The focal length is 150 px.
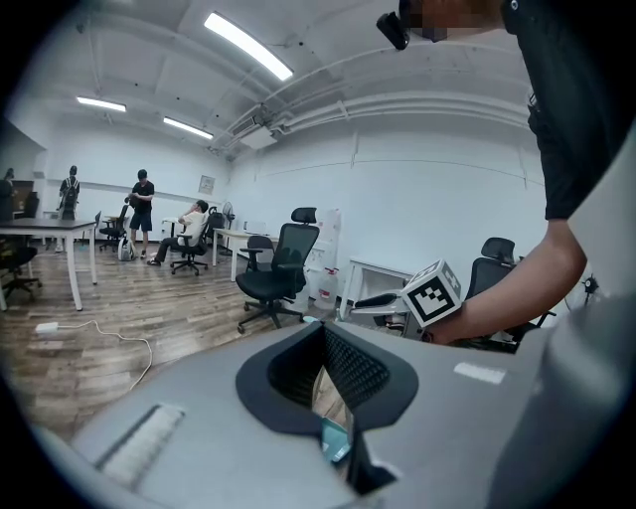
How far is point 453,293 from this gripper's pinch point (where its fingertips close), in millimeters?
185

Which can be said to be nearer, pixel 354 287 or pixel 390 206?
pixel 390 206

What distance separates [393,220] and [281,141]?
2979mm

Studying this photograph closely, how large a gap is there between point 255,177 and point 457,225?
4.060 metres

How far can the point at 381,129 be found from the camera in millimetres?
1804

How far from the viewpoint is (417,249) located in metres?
1.641

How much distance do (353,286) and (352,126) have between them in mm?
2584

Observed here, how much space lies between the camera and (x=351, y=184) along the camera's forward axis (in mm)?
2080

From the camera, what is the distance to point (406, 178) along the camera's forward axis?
167.0cm

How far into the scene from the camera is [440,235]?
4.889ft

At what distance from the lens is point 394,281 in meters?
1.793

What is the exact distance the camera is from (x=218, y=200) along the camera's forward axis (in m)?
4.127

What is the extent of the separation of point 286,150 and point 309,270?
8.497 feet

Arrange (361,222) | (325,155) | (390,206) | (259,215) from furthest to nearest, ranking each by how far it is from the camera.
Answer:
(259,215) > (325,155) > (361,222) > (390,206)

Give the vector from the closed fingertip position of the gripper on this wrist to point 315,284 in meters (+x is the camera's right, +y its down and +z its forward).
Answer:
(-0.057, 0.394, 1.945)

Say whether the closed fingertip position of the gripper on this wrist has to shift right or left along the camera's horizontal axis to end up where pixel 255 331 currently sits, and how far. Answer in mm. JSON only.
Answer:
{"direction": "left", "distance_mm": 573}

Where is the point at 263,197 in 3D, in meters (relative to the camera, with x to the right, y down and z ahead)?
(-1.234, -1.241, 3.136)

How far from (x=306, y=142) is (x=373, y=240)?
2.272m

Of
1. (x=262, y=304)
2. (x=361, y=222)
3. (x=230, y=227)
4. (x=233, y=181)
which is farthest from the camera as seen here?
(x=233, y=181)

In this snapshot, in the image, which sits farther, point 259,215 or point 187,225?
point 259,215

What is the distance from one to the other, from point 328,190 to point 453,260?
1994 millimetres

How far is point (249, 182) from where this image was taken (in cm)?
347.7

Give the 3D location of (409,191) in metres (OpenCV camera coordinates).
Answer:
(1.154, -0.781, 1.661)

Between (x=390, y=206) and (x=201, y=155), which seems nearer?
(x=390, y=206)

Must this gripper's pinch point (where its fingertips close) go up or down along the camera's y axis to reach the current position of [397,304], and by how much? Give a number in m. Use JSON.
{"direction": "down", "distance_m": 0.037}

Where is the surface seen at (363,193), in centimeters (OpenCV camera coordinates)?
(62.2, -83.8, 198.8)

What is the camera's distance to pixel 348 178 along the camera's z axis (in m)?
2.099
